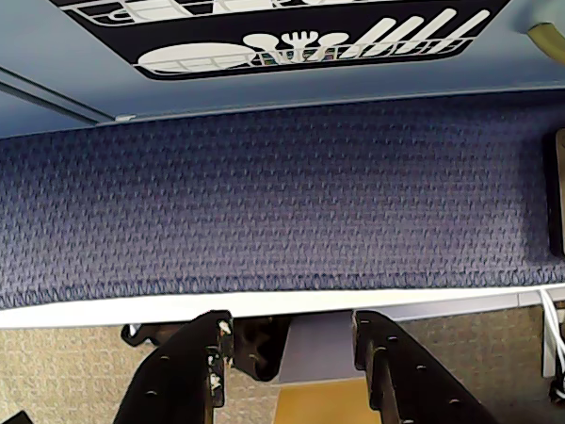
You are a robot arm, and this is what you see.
How far is the surface at <397, 134> from where the picture was taken?
Roughly 30.0cm
Which one is less deep in the scene, the surface at <161, 65> or the surface at <68, 135>?
The surface at <161, 65>
I want to know how far the surface at <410, 287> is from the camera.
Roughly 30.6cm
Let me know the depth of the surface at <260, 34>.
Roughly 20.5cm
Report the depth value at the surface at <217, 179>.
Roughly 30.7cm
